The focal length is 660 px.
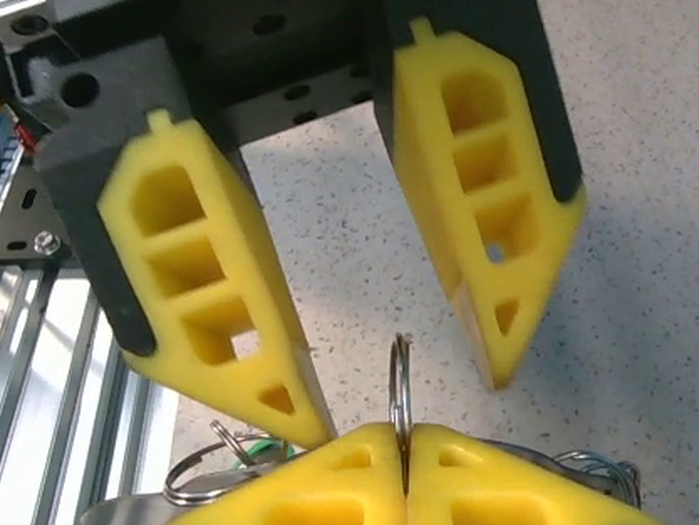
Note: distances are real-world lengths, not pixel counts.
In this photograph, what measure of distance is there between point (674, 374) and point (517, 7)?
0.991 ft

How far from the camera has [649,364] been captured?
0.353m

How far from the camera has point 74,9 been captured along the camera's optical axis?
0.109 meters

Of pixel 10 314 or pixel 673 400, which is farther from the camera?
pixel 10 314

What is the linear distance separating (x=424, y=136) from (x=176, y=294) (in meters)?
0.049

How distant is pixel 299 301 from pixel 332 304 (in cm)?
1.9

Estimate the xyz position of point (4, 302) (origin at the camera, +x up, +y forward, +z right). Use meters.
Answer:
(-0.022, 0.380, -0.191)

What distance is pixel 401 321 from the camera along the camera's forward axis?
371 millimetres

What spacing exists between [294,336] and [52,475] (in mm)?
261

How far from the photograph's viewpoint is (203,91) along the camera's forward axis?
0.417ft

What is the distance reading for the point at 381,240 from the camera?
402 millimetres

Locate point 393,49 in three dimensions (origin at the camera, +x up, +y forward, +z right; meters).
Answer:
(0.036, 0.110, 0.007)

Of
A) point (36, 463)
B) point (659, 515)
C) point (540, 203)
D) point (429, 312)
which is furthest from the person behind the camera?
point (429, 312)

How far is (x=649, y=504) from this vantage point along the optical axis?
0.312 meters

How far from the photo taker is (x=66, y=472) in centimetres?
32.9

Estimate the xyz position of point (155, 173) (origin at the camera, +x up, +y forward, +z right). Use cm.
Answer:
(1.5, 10.9, -3.1)

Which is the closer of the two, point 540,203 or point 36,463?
point 540,203

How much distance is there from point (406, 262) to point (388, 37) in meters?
0.285

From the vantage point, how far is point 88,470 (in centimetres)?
33.0

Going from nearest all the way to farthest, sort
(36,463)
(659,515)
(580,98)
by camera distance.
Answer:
(659,515), (36,463), (580,98)

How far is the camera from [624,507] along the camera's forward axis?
0.068m

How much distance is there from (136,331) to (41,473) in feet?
0.854

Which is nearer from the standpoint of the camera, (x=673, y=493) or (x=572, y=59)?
(x=673, y=493)
